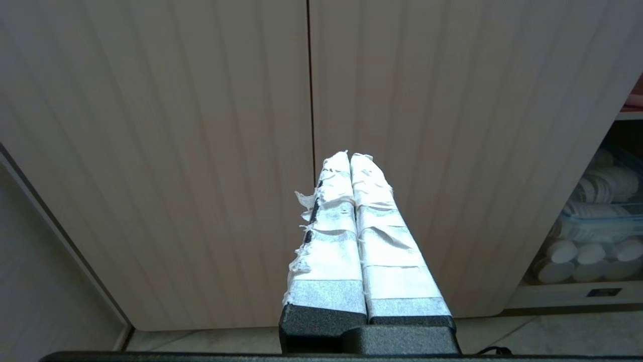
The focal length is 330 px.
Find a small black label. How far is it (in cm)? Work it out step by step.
Location: (606, 292)
Endpoints: (588, 292), (619, 292)
Apparent span = 619 - 588 = 31 px
Real span ≈ 6.8 cm
Depth = focal length × real span / apparent span = 330 × 6.8 / 31 = 72.4 cm
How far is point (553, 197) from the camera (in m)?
0.534
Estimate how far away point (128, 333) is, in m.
0.784
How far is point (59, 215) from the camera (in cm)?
52.8
